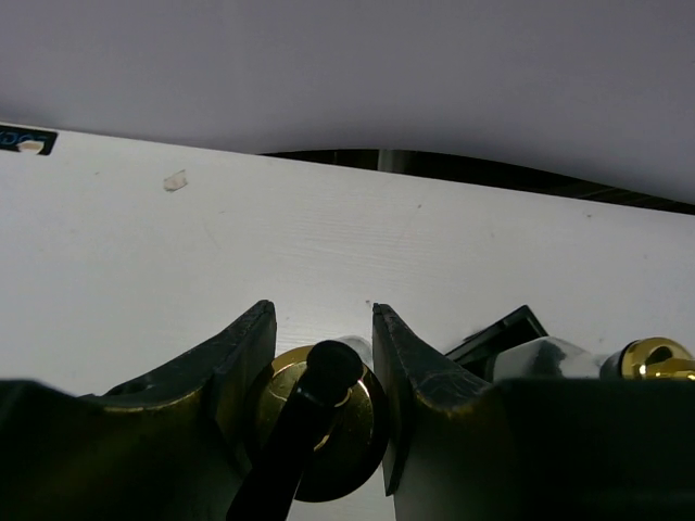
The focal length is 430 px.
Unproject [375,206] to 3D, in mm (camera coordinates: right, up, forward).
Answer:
(43, 69, 509)

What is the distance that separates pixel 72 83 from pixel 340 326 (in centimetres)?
39.0

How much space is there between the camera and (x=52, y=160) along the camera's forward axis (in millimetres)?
500

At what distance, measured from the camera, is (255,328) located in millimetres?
114

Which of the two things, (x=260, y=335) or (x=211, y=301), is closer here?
(x=260, y=335)

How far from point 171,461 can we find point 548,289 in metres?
0.505

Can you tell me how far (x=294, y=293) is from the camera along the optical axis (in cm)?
46.5

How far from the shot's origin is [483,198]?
0.524m

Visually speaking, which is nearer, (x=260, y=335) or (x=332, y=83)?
(x=260, y=335)

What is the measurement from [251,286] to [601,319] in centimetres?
39.6

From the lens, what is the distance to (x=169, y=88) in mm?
461

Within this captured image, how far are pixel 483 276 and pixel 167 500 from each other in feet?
1.528

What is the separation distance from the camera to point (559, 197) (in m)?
0.546

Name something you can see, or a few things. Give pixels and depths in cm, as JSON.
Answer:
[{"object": "gold spout", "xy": [656, 357], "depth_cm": 18.7}]

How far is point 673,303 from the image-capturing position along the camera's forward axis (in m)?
0.495

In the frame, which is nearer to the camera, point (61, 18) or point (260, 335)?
point (260, 335)

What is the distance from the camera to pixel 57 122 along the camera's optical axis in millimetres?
509

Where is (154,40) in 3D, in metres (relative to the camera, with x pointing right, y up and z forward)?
(-0.178, 0.216, 0.407)
